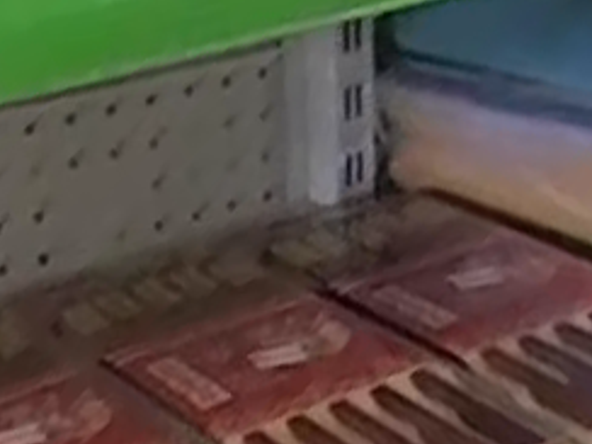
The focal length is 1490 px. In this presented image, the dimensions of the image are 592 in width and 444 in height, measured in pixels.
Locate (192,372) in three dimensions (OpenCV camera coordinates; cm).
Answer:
(-4.4, 6.4, 63.7)

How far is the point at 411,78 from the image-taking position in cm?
84.1

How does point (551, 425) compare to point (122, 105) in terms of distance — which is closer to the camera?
point (551, 425)

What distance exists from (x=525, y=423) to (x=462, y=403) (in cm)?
2.6

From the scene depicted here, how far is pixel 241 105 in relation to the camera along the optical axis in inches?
33.35

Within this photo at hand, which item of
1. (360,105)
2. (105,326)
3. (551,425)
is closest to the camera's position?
(551,425)

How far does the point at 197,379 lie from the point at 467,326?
0.123 meters

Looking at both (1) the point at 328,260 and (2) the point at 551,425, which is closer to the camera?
(2) the point at 551,425

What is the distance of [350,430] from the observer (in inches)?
23.49

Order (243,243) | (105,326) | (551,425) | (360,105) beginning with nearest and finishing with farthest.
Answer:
(551,425)
(105,326)
(243,243)
(360,105)

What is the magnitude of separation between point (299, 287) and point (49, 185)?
0.525 ft

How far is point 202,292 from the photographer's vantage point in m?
0.723

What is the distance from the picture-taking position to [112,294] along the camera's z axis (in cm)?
72.2

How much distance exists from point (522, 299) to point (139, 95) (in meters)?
0.245

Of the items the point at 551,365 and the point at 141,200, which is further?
the point at 141,200

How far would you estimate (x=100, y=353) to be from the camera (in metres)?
0.664

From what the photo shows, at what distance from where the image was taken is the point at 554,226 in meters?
0.774

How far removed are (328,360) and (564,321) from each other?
0.364 feet

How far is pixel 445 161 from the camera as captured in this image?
816 millimetres

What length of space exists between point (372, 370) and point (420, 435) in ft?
0.170

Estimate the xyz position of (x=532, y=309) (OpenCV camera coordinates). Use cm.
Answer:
(10.4, 3.9, 67.9)

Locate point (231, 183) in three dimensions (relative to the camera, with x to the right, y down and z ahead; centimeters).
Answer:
(-3.7, -2.2, 85.7)

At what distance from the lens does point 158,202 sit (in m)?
0.827
